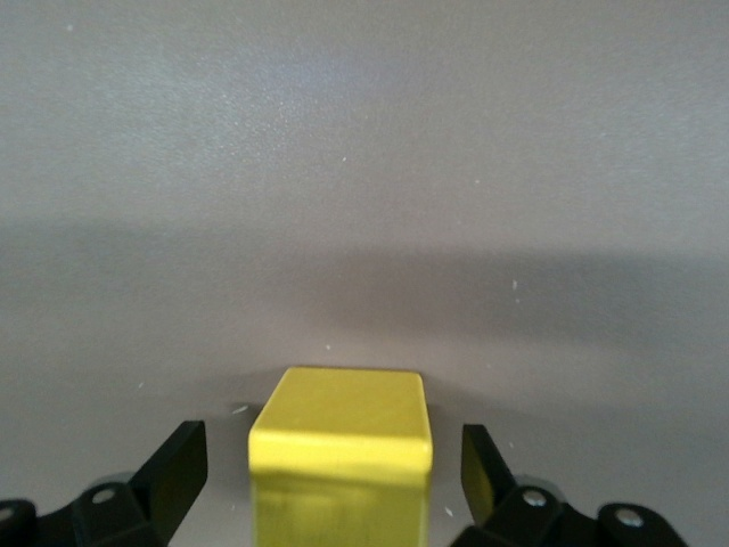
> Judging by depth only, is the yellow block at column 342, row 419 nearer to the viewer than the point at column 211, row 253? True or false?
True
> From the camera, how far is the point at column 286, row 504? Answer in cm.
Maybe 11.5 cm.
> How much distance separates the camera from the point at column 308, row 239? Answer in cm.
Looks like 15.6 cm.
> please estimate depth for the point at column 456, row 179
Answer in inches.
5.9 in.
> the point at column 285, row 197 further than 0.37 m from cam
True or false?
False
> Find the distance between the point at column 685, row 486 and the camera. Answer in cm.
The camera is 16.5 cm from the point at column 685, row 486.
